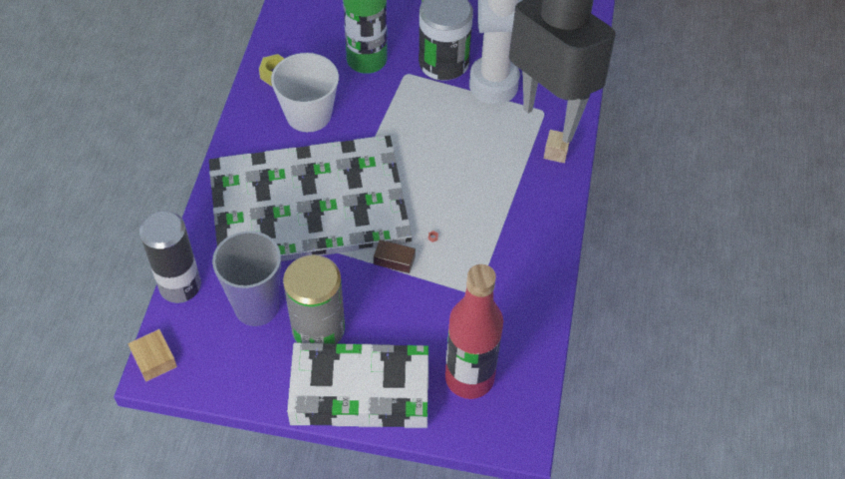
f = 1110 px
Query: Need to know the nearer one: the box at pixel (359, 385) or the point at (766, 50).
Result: box at pixel (359, 385)
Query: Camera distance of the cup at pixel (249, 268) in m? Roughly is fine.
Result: 1.4
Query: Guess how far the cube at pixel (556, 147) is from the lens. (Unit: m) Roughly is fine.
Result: 1.5
